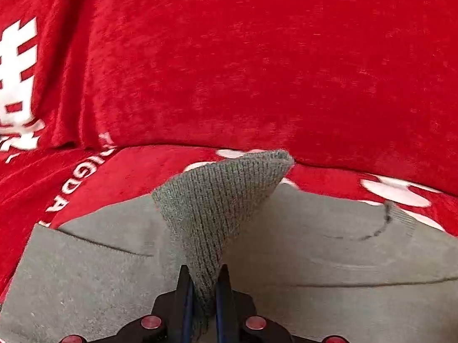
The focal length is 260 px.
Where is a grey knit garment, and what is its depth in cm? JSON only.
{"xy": [206, 204], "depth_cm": 11.1}
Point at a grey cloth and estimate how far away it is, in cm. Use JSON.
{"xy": [324, 266], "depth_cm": 20.0}
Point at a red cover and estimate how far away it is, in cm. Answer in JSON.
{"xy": [345, 44], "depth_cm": 17.1}
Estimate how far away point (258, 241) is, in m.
0.227
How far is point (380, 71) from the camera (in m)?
0.171
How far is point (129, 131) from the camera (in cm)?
34.9
